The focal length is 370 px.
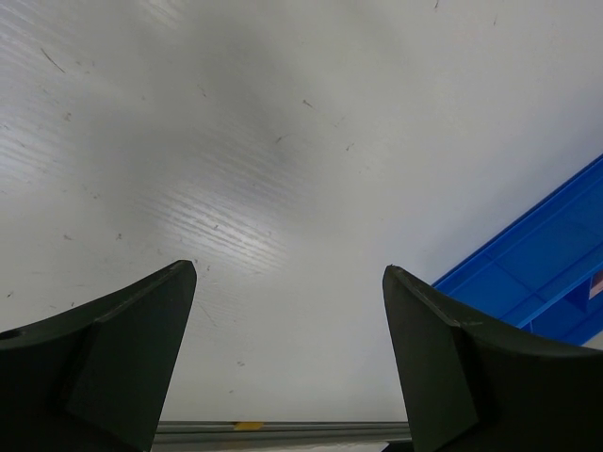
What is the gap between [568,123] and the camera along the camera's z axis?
333 mm

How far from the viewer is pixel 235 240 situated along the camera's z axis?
25.2cm

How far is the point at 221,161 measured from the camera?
215 millimetres

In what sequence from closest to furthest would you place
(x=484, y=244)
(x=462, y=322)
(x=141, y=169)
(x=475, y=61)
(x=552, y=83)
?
(x=462, y=322) < (x=141, y=169) < (x=475, y=61) < (x=552, y=83) < (x=484, y=244)

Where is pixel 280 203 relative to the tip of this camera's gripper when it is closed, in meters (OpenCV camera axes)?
(-0.008, -0.034, 0.100)

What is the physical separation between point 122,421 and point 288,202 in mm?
176

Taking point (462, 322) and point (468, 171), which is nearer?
point (462, 322)

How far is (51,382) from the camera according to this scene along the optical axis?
66mm

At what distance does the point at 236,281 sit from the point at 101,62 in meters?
0.163

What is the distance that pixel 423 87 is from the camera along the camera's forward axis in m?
0.244

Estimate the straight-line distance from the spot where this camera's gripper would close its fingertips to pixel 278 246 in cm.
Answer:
12.2

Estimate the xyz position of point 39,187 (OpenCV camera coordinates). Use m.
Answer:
(-0.131, -0.021, 0.183)

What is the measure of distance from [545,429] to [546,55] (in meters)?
0.308

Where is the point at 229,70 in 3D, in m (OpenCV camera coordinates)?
(-0.037, -0.082, 0.189)

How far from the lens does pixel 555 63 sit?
28.3cm

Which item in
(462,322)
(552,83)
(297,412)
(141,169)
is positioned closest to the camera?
(462,322)

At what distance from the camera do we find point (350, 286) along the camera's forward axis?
33.4 centimetres

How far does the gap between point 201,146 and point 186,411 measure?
0.260 meters

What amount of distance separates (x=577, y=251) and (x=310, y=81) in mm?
304

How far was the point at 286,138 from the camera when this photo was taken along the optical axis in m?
0.224

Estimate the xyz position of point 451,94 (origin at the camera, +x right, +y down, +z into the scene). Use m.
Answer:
(0.106, -0.095, 0.258)

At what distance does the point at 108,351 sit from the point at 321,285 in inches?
9.47

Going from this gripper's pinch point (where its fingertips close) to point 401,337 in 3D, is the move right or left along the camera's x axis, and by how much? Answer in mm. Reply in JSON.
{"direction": "right", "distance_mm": 39}

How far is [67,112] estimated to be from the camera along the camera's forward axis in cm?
17.0

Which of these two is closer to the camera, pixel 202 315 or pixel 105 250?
pixel 105 250

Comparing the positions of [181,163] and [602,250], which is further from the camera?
[602,250]

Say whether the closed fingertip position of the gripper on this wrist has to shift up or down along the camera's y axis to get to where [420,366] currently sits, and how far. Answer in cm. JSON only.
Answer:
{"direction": "down", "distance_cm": 2.2}
